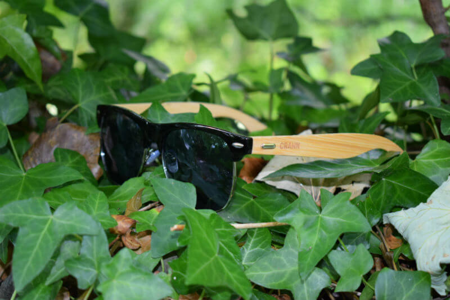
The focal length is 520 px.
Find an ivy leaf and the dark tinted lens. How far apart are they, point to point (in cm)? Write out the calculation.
Ivy leaf: at (332, 167), depth ≈ 30.6 cm
Dark tinted lens: at (201, 165), depth ≈ 32.4 cm
Offset in the image plane ≈ 7.8 cm
Depth offset = 32.4 − 30.6 = 1.8 cm
Total distance = √(offset in the image plane² + depth offset²) = √(7.8² + 1.8²) = 8.0 cm
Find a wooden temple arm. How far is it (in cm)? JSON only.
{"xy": [196, 107], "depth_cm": 40.6}
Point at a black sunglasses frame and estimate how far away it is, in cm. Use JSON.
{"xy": [164, 129], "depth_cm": 34.1}
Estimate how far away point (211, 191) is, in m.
0.314
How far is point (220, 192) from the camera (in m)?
0.311
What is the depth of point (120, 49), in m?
0.483
